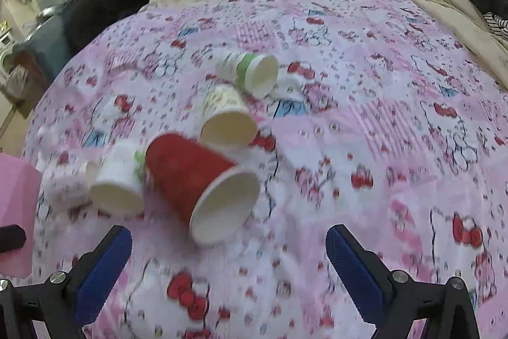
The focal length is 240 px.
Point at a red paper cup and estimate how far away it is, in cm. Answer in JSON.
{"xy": [213, 194], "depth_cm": 20.8}
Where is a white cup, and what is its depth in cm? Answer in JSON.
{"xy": [253, 73], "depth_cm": 32.5}
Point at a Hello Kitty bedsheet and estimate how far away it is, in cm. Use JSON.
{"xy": [386, 134], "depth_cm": 26.5}
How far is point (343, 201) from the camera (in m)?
0.240
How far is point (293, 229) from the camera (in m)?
0.240
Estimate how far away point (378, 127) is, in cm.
27.3
